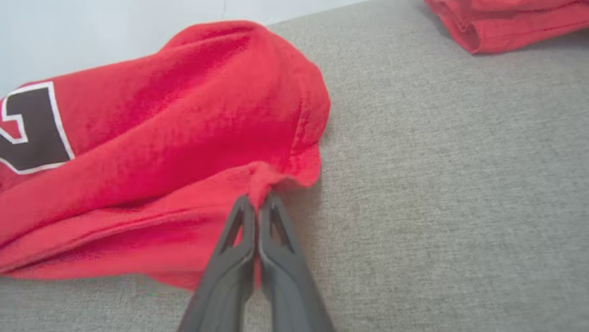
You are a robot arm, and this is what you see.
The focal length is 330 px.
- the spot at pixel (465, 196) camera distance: 0.150 m
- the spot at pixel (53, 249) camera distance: 0.148 m
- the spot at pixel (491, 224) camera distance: 0.137 m
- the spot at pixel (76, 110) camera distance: 0.158 m
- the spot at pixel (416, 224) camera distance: 0.143 m
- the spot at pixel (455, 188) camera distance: 0.153 m
